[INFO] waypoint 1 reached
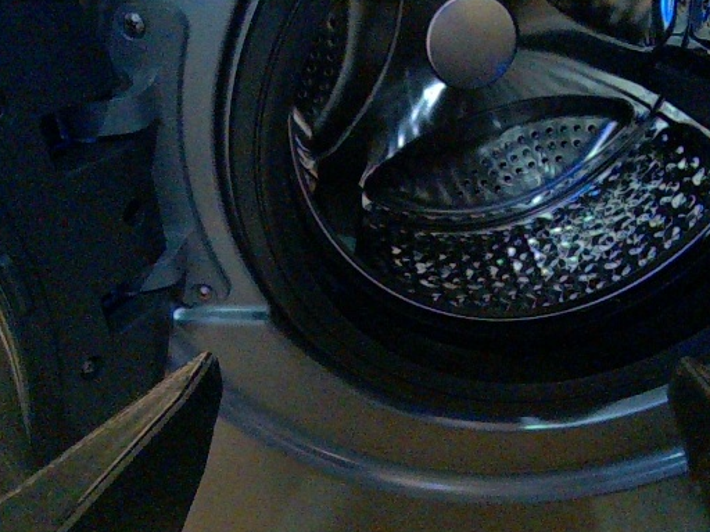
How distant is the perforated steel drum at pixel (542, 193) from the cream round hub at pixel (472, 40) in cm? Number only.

21.9

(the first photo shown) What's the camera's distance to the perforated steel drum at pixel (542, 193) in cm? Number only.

73.2

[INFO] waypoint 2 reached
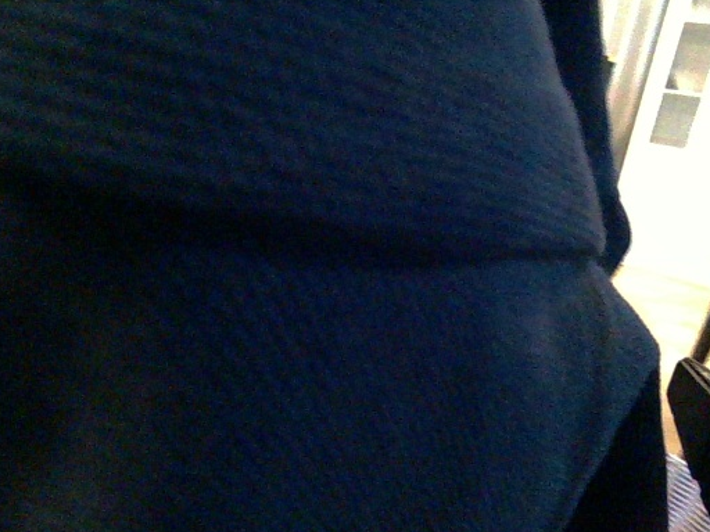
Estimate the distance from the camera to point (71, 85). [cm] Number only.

5.3

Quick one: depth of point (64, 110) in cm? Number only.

5.3

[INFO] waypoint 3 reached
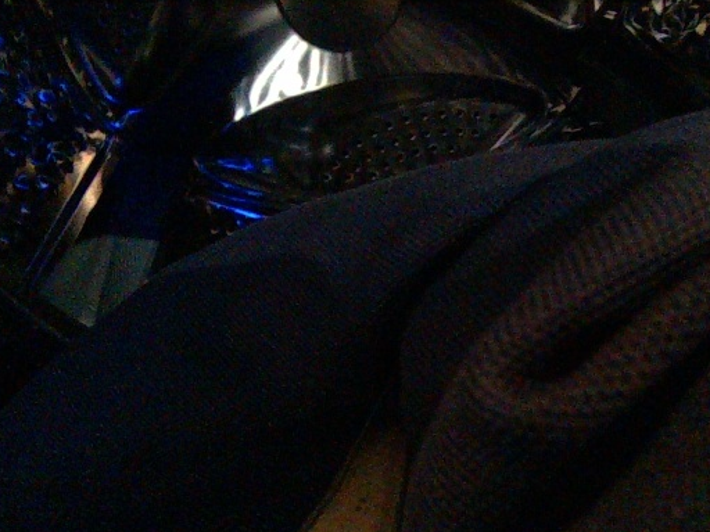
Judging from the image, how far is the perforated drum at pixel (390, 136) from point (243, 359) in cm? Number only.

49.5

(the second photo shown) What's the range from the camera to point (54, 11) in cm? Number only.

5.2

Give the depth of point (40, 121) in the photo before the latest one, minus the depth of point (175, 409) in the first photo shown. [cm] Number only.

-2.8

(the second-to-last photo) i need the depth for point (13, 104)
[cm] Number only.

5.4

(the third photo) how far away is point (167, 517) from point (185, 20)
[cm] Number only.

47.0

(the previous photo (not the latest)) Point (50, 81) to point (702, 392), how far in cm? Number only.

9.8

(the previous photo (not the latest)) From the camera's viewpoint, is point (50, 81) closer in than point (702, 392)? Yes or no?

Yes.

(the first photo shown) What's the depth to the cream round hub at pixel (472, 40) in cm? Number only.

65.5

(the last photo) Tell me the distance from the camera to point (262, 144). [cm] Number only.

53.9

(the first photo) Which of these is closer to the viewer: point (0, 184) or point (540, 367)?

point (0, 184)

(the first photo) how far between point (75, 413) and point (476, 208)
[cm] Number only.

58.3

